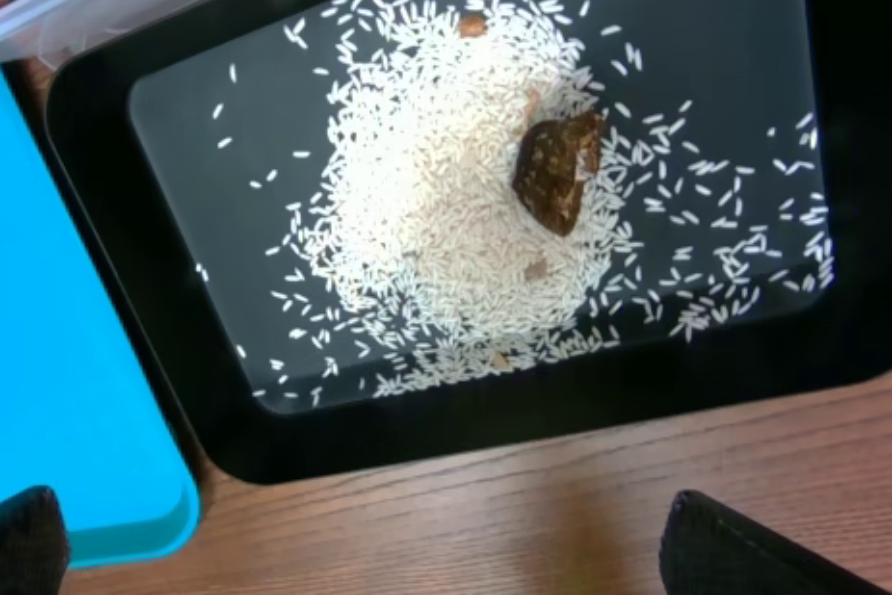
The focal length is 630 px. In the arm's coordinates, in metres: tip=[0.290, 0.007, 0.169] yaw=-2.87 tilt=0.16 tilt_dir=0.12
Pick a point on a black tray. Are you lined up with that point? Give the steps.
Black tray: at (831, 345)
Spot straight below the gripper: (432, 214)
Error right in the image ≈ 0.152 m
Error up in the image ≈ -0.039 m
Image right, in the arm's axes = (cos(yaw), sin(yaw)) = (cos(-2.87), sin(-2.87)) = (-0.963, -0.268)
Image up, in the arm's axes = (-sin(yaw), cos(yaw)) = (0.268, -0.963)
Move = error right · image right + error up · image up = 0.152 · (-0.963, -0.268) + (-0.039) · (0.268, -0.963) = (-0.157, -0.003) m
Goal = tip + move = (0.290, 0.007) + (-0.157, -0.003) = (0.133, 0.004) m
Length of the move = √((-0.157)² + (-0.003)²) = 0.157 m
Lined up (within 0.02 m)? 0.157 ≥ 0.02, so no
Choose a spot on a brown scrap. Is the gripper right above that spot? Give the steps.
Brown scrap: at (561, 145)
Spot straight below the gripper: (432, 214)
Error right in the image ≈ 0.044 m
Error up in the image ≈ 0.032 m
Image right, in the arm's axes = (cos(yaw), sin(yaw)) = (cos(-2.87), sin(-2.87)) = (-0.963, -0.268)
Image up, in the arm's axes = (-sin(yaw), cos(yaw)) = (0.268, -0.963)
Move = error right · image right + error up · image up = 0.044 · (-0.963, -0.268) + 0.032 · (0.268, -0.963) = (-0.034, -0.043) m
Goal = tip + move = (0.290, 0.007) + (-0.034, -0.043) = (0.256, -0.036) m
Length of the move = √((-0.034)² + (-0.043)²) = 0.055 m
Lined up (within 0.02 m)? 0.055 ≥ 0.02, so no
